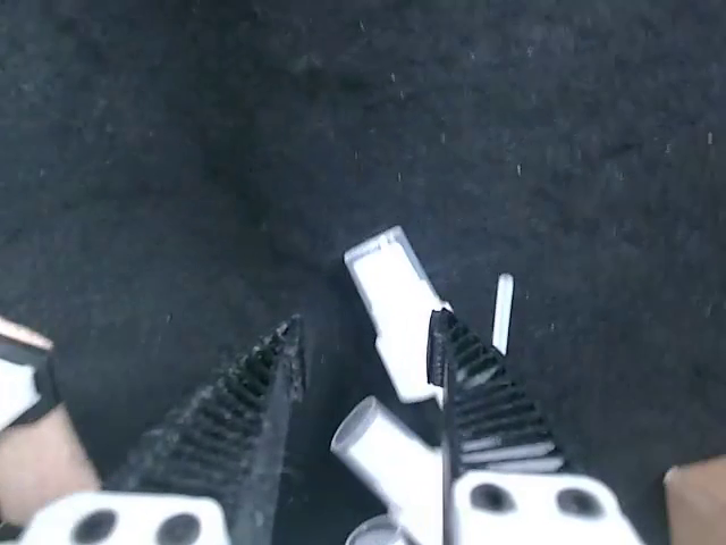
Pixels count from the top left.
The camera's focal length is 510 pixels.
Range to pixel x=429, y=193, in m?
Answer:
approx. 0.147 m
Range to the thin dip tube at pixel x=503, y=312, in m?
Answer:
approx. 0.151 m
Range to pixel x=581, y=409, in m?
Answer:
approx. 0.155 m
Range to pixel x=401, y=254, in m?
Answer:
approx. 0.142 m
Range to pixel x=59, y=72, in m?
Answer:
approx. 0.136 m
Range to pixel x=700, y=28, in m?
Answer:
approx. 0.149 m
